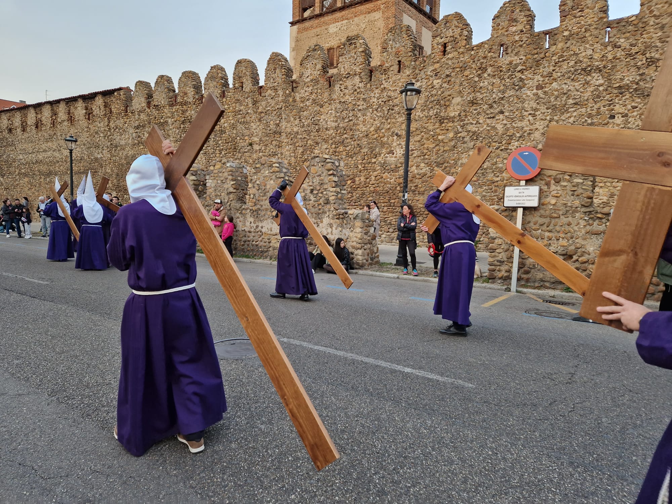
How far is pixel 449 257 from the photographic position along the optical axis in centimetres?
561

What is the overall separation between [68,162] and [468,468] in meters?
38.3

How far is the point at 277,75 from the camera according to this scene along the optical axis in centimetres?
2222

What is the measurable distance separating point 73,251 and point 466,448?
13.5m

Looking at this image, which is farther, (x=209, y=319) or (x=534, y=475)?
(x=209, y=319)

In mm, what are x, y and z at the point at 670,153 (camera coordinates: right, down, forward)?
(1086, -322, 1376)

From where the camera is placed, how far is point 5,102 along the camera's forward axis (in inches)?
2403

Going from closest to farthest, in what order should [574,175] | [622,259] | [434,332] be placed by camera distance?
1. [622,259]
2. [434,332]
3. [574,175]

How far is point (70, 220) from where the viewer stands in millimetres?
10797

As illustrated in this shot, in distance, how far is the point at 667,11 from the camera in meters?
12.5

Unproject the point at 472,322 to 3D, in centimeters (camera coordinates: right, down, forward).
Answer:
(201, 103, 622)

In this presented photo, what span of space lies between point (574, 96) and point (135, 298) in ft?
51.7

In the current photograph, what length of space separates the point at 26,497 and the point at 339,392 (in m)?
2.12

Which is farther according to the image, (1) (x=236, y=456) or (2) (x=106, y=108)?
(2) (x=106, y=108)

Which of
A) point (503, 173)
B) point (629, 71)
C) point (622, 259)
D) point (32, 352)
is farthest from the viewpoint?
point (503, 173)

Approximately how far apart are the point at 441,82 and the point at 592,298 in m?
17.4

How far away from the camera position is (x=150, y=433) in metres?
2.65

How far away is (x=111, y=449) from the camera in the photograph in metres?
2.69

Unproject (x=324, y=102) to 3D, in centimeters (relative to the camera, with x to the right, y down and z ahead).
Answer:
(-58, -724, 2047)

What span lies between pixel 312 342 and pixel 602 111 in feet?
44.8

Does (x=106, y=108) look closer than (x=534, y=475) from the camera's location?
No

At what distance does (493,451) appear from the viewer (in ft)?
8.86

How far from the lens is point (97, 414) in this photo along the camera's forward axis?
3.15 metres
